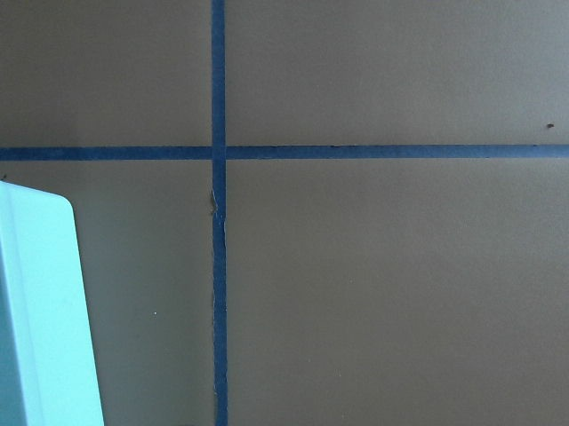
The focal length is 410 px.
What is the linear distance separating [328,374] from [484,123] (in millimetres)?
227

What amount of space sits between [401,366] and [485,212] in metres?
0.136

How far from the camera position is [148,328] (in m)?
0.309

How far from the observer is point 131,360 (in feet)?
1.015

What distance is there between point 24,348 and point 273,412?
0.184 metres

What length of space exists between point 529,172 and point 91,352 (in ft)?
1.157

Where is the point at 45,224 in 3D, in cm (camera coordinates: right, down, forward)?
(-14.3, 0.8, 24.6)

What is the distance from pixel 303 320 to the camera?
0.314 meters

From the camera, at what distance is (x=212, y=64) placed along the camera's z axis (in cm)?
30.7

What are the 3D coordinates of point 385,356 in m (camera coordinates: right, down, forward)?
(0.077, 0.112, 0.317)

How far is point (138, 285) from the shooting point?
1.012ft

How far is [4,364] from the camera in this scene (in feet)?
0.654

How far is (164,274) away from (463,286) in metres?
0.229

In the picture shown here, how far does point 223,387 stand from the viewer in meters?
0.312

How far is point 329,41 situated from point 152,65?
13.4 cm

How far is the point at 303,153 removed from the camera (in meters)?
0.311

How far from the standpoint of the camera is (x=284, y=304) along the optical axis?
31.3 cm

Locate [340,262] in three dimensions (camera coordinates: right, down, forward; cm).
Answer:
(4.2, 3.9, 31.4)
